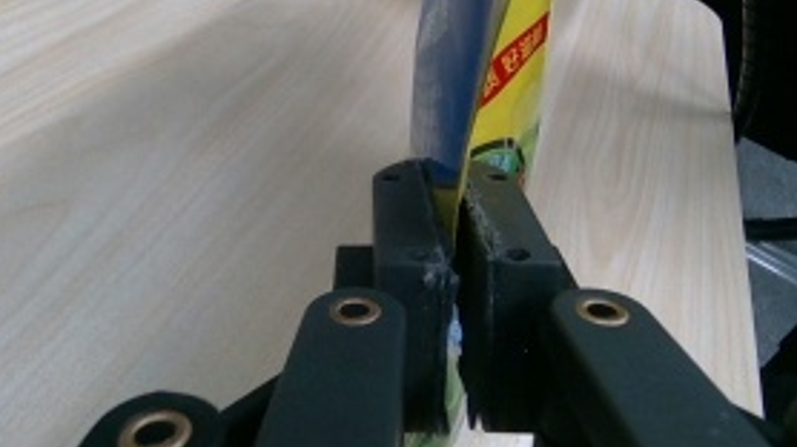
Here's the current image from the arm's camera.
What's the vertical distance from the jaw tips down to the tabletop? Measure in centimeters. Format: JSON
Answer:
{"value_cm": 8.5}
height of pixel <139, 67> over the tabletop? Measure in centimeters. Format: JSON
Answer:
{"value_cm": 0.0}
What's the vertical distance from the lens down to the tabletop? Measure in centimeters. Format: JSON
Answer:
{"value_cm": 16.3}
